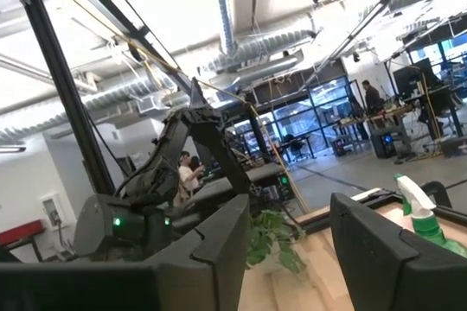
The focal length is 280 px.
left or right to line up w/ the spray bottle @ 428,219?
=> right
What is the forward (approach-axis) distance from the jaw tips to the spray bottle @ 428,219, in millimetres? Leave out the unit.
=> 226
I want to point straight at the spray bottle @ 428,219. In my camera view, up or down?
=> down
